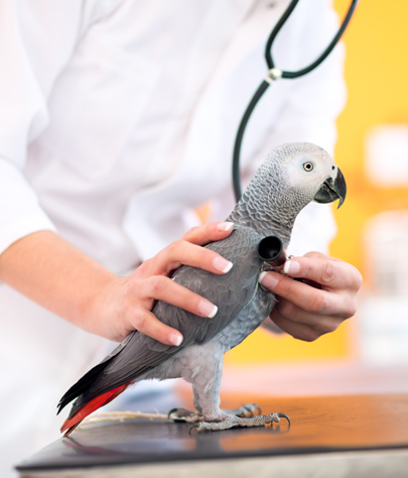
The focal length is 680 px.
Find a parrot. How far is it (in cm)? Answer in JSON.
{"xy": [225, 291], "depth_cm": 51.4}
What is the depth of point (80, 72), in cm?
71.3
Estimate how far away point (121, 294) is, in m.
0.53
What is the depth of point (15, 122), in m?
0.63
